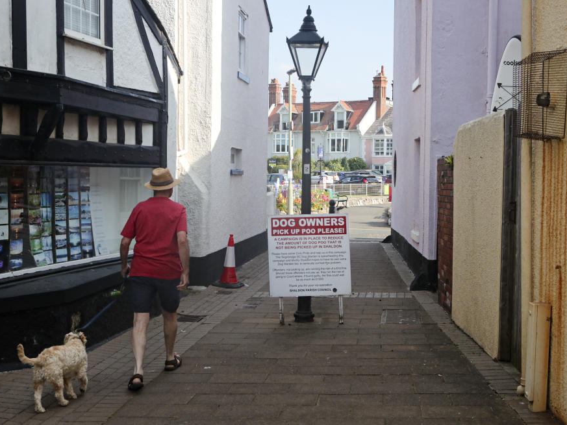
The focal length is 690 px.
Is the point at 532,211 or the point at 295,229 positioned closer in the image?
the point at 532,211

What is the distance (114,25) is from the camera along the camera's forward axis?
26.8ft

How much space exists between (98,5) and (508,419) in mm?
6214

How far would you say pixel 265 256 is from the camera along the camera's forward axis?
1651 cm

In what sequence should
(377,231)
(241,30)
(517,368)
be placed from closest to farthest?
(517,368), (241,30), (377,231)

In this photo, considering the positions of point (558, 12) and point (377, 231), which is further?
point (377, 231)

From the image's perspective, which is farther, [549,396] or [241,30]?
[241,30]

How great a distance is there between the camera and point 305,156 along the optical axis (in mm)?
9044

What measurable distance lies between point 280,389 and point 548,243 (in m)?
2.43

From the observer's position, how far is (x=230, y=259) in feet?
38.2

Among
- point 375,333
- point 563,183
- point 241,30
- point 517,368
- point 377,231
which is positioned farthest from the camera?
point 377,231

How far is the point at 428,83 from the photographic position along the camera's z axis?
1118 centimetres

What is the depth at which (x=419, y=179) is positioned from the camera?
43.7ft

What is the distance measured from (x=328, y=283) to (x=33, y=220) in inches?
140

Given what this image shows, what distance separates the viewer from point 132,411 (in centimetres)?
534

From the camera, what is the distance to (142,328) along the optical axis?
19.8 ft

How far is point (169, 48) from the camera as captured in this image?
9938 millimetres

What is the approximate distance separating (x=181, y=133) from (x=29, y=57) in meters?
4.98

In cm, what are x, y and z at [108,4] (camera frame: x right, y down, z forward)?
(-205, -243, 808)

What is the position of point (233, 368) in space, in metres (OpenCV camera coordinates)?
(-0.47, 1.47, 6.49)

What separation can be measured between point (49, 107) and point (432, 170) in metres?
6.14

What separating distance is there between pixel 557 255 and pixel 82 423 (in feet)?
11.9

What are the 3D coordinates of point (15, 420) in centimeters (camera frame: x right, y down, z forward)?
(-200, 156, 516)
